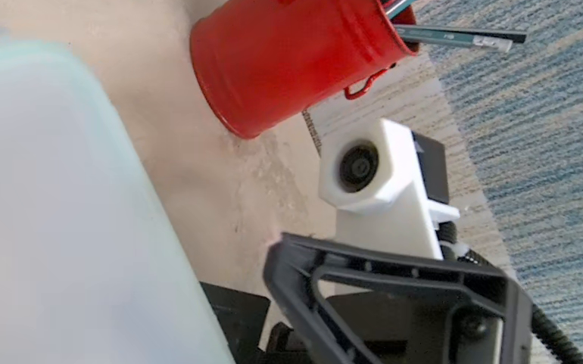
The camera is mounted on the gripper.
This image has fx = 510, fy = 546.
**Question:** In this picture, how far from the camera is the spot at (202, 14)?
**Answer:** 386 millimeters

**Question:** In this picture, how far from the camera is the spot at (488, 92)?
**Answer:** 525 millimeters

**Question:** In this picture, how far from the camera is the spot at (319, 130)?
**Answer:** 552 millimeters

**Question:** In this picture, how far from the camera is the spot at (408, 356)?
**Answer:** 173 millimeters

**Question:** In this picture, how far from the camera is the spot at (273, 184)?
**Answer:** 398 millimeters

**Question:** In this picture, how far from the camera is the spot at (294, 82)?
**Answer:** 359 millimeters

